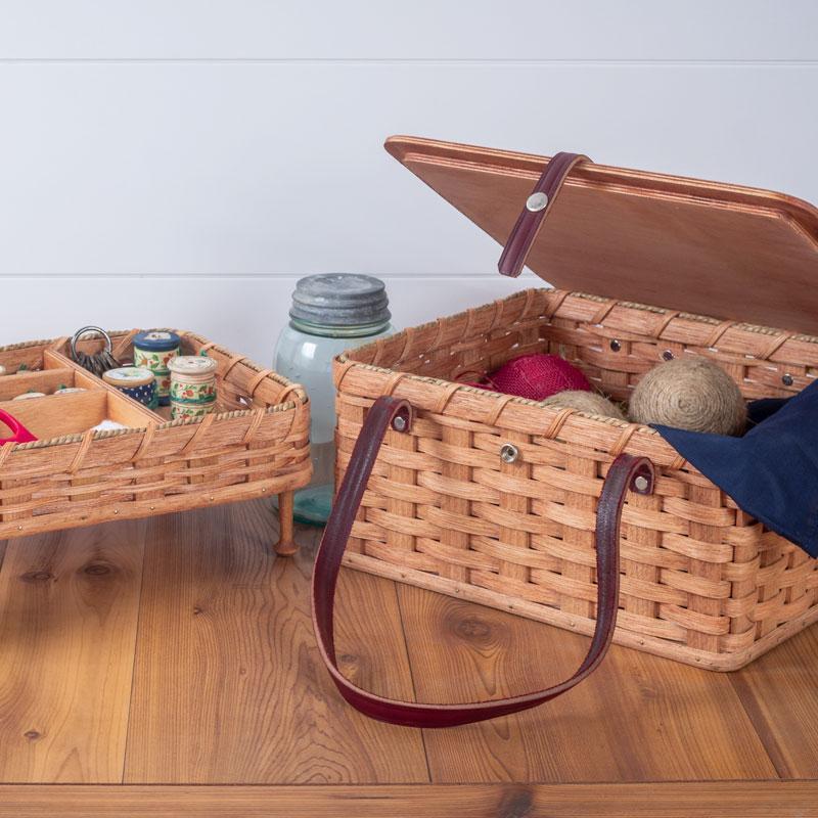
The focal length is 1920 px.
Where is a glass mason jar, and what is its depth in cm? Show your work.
Location: (312, 357)
Endpoints: (306, 520), (338, 273)
Apparent span = √((338 − 306)² + (520 − 273)²) = 249 px
Actual span ≈ 17.9 cm
Distance = focal length × actual span ÷ apparent span = 1920 × 17.9 ÷ 249 = 138.0 cm
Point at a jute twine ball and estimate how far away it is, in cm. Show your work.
Location: (689, 398)
Endpoints: (634, 390), (745, 406)
Apparent span = √((745 − 634)² + (406 − 390)²) = 112 px
Actual span ≈ 7.3 cm
Distance = focal length × actual span ÷ apparent span = 1920 × 7.3 ÷ 112 = 125.1 cm
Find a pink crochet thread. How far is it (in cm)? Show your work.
Location: (536, 377)
Endpoints: (469, 384), (584, 375)
Apparent span = √((584 − 469)² + (384 − 375)²) = 115 px
Actual span ≈ 8.1 cm
Distance = focal length × actual span ÷ apparent span = 1920 × 8.1 ÷ 115 = 135.2 cm
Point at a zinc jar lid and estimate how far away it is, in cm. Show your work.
Location: (341, 300)
Endpoints: (292, 299), (389, 301)
Apparent span = √((389 − 292)² + (301 − 299)²) = 97 px
Actual span ≈ 6.8 cm
Distance = focal length × actual span ÷ apparent span = 1920 × 6.8 ÷ 97 = 134.6 cm
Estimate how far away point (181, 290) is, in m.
1.57
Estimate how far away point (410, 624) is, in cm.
123.2
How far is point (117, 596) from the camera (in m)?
1.26
